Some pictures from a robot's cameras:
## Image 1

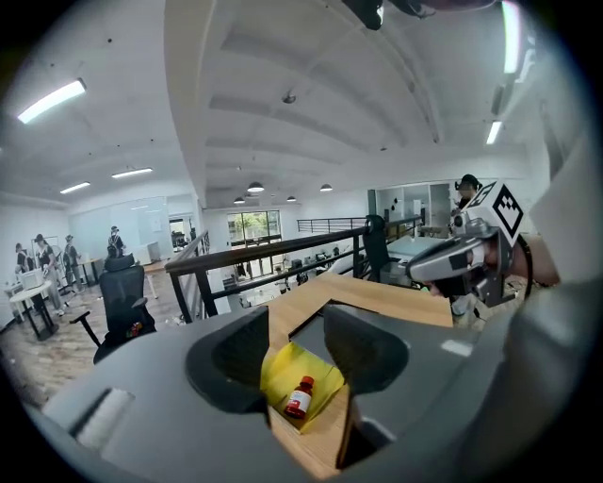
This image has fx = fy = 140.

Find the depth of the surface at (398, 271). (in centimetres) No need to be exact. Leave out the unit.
110

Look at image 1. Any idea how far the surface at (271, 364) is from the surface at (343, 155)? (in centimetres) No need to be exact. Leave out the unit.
660

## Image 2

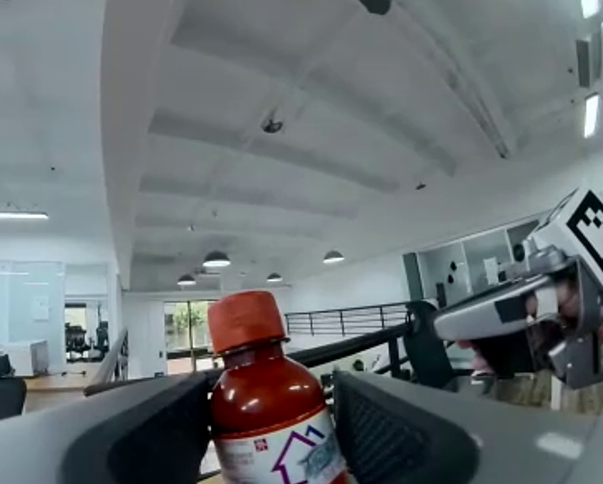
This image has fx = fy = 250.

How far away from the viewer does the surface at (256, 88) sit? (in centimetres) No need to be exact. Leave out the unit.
273

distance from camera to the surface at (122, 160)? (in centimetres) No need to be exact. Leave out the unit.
129

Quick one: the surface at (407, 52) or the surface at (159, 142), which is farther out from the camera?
surface at (159, 142)

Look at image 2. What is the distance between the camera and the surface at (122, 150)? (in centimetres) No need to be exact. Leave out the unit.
122

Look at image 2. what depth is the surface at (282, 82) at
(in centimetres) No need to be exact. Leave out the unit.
249

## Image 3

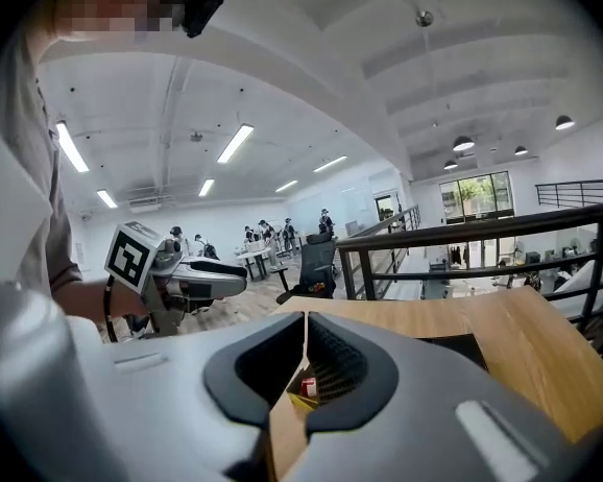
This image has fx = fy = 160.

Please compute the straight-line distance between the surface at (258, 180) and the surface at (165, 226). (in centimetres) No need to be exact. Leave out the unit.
413

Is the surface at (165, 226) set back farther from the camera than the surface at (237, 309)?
yes

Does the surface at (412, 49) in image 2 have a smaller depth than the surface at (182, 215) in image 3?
yes

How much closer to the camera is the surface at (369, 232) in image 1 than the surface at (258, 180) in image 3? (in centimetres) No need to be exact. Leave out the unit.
543

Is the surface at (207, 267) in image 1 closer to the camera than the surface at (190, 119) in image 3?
yes

